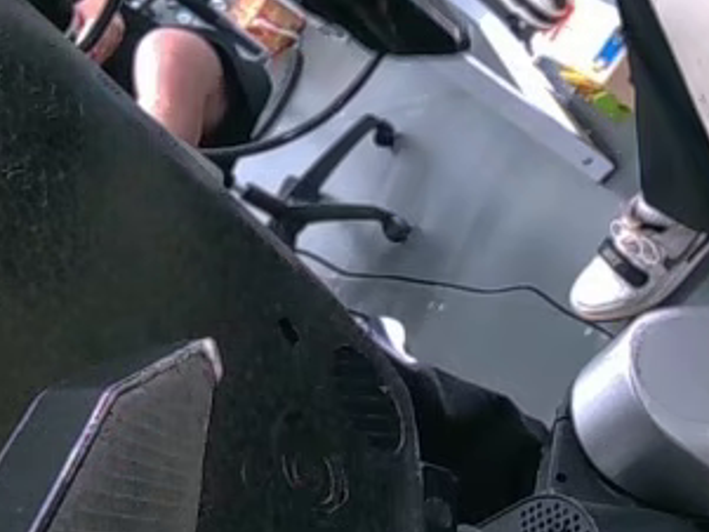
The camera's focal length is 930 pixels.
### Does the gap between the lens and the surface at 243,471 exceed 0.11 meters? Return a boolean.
true

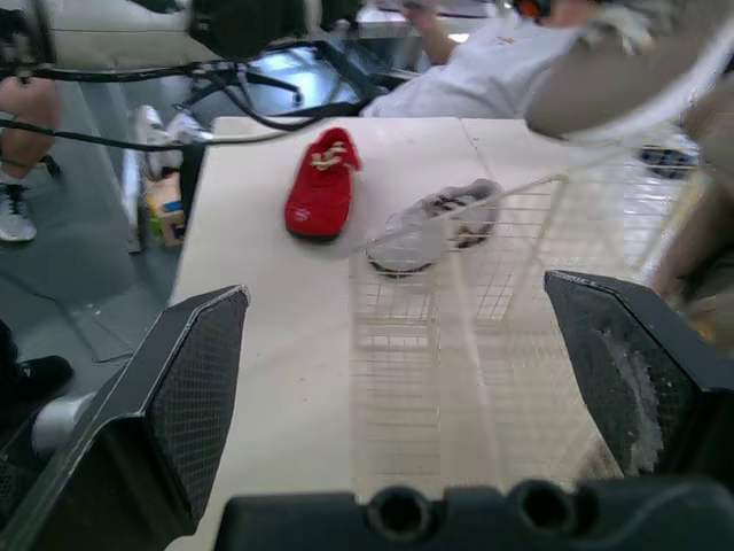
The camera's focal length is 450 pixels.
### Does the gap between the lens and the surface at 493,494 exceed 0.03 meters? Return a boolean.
true

